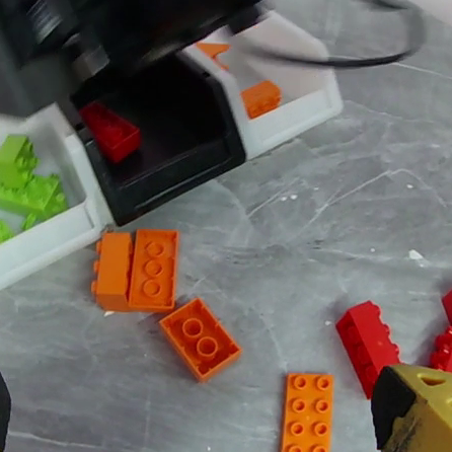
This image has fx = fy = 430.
If an object sitting exactly at the photo's centre swapped places with the red brick at (110, 132), which way would the red brick at (110, 132) move, left or right?
a) right b) left
a) right
If this photo were mirrored horizontally, which would appear on the right, the red brick at (110, 132) or the orange brick at (261, 97)?
a) the red brick b) the orange brick
a) the red brick
